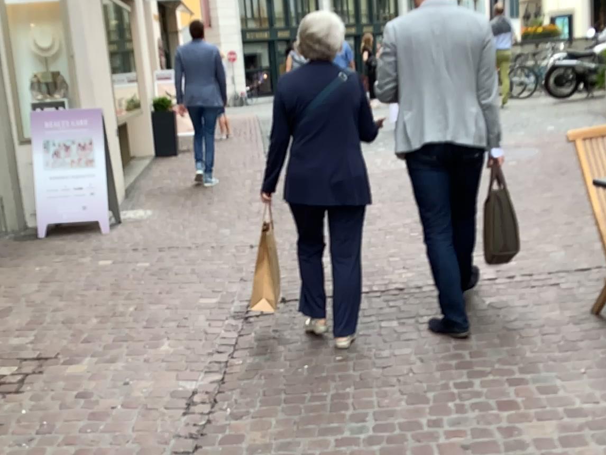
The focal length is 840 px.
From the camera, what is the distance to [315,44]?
3773mm

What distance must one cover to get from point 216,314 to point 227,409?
133 centimetres

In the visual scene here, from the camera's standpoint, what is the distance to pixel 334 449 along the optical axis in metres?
3.10

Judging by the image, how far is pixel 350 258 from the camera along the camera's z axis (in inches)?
160

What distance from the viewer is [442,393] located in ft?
11.4

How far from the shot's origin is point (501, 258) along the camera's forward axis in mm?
4193

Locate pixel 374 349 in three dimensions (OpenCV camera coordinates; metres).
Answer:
(0.34, 0.59, 4.02)

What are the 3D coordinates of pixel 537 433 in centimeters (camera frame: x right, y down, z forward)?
(84, 74, 303)

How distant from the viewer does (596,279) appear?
4.63m

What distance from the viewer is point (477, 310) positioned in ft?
14.4

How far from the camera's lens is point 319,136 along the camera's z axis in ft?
12.6

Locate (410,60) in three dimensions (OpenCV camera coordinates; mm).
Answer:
(492, -767, 3879)

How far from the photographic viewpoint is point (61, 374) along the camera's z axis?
13.3ft
